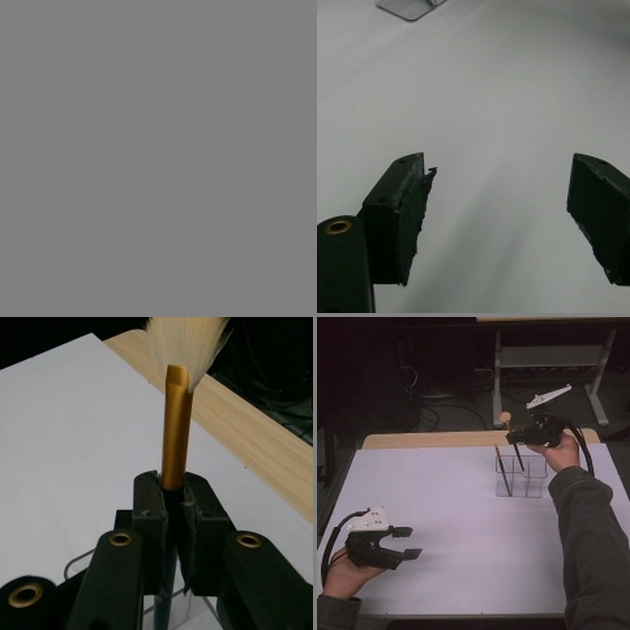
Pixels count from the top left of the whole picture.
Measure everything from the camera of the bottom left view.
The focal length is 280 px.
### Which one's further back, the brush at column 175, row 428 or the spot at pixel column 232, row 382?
The spot at pixel column 232, row 382.

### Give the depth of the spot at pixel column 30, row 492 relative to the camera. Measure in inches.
Close to 12.5 inches.

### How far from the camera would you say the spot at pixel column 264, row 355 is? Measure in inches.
Roughly 49.6 inches.

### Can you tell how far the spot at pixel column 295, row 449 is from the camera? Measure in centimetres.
Close to 36.0 centimetres.

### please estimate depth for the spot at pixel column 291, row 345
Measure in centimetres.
I'd estimate 118.2 centimetres.

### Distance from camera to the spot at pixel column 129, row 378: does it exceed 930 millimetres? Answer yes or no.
no

